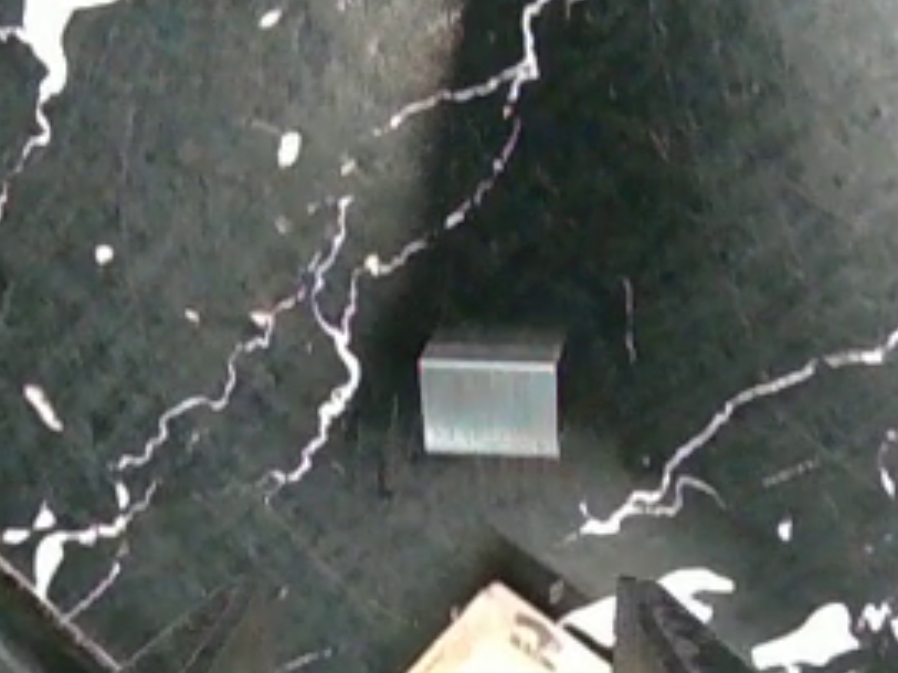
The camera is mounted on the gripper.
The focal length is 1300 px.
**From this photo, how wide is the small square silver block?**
16mm

